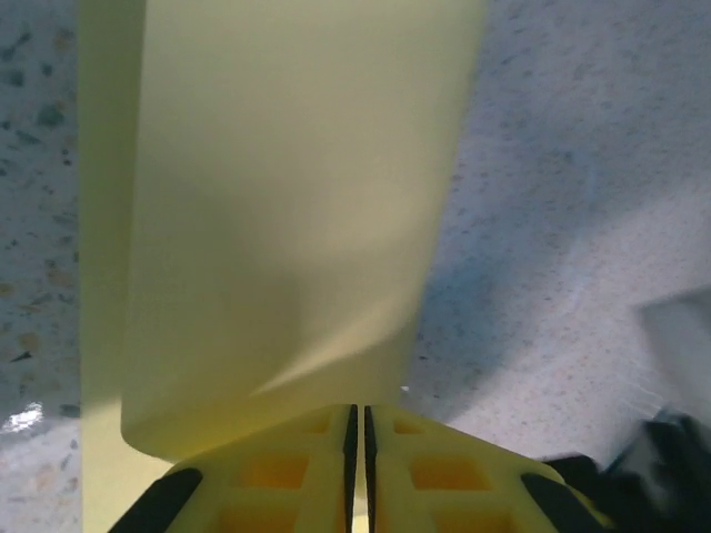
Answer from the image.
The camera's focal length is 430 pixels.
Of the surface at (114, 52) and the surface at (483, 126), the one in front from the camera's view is the surface at (114, 52).
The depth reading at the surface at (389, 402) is 16 cm.
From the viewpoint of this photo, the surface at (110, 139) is 8 cm away.
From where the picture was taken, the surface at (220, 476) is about 6 cm away.
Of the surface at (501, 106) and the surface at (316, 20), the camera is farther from the surface at (501, 106).
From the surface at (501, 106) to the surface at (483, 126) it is 1 cm.
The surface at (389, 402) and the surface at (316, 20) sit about 12 cm from each other.
